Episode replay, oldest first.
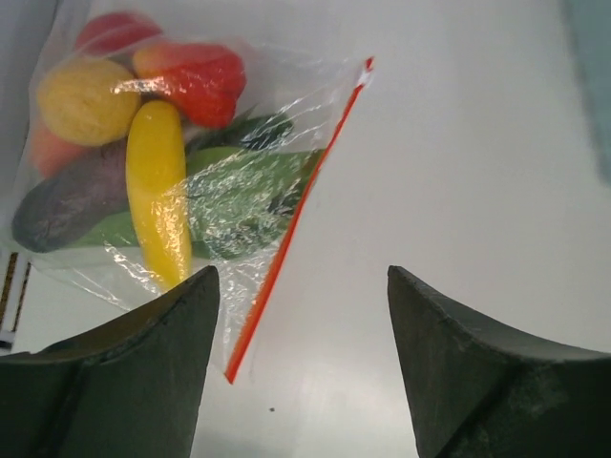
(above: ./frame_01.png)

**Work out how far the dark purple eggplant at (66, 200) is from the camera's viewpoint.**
approx. 0.253 meters

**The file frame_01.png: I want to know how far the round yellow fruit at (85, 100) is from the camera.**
approx. 0.240 meters

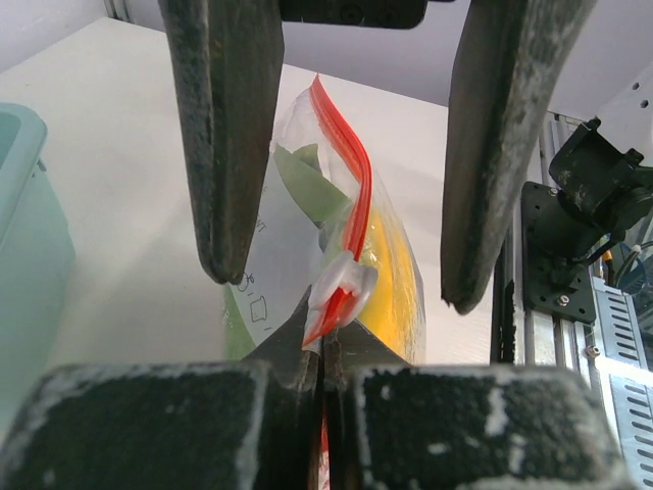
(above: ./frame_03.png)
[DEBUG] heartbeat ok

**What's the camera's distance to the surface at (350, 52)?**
approx. 0.668 meters

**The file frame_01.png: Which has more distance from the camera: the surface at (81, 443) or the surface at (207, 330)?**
the surface at (207, 330)

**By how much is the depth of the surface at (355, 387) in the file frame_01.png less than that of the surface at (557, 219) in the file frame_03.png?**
0.068 meters

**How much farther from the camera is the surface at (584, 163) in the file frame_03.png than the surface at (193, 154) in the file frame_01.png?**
0.098 meters

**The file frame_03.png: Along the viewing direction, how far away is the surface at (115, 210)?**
approx. 0.423 meters

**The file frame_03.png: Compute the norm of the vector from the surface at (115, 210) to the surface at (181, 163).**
approx. 0.098 meters

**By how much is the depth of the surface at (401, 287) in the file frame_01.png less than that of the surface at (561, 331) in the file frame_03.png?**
0.267 meters

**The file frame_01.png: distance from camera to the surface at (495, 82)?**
approx. 0.343 meters

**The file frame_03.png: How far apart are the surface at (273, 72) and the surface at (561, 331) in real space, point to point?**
approx. 0.407 meters

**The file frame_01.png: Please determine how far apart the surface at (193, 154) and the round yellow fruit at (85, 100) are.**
approx. 0.075 meters

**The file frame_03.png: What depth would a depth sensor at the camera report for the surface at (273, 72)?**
approx. 0.097 meters

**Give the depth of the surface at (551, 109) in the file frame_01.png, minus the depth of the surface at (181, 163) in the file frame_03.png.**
-0.137 meters

